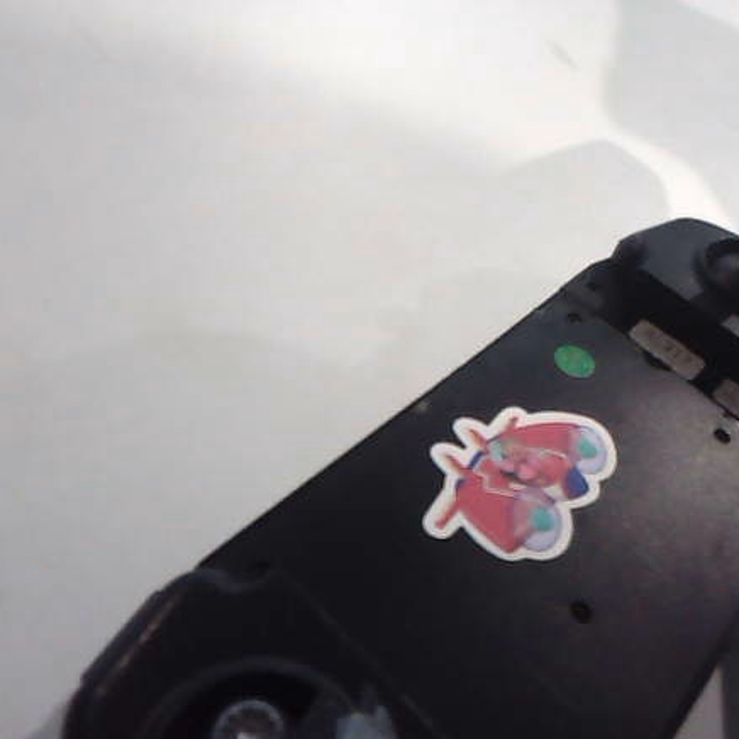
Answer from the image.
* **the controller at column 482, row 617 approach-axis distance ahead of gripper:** 1.6 inches
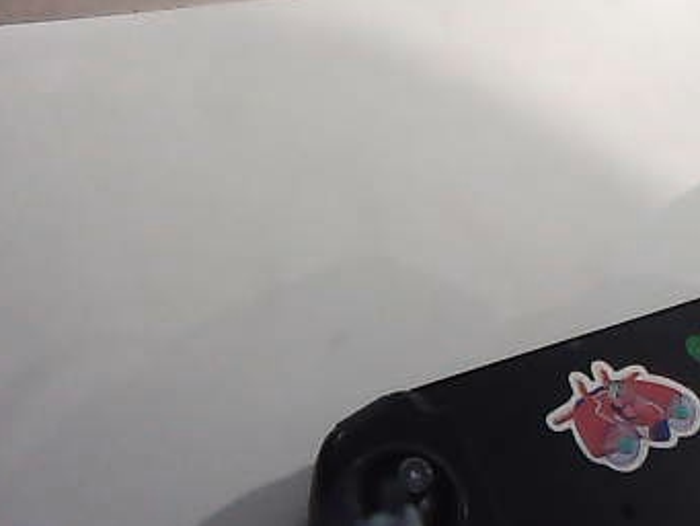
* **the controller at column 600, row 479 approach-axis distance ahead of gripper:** 5.0 inches
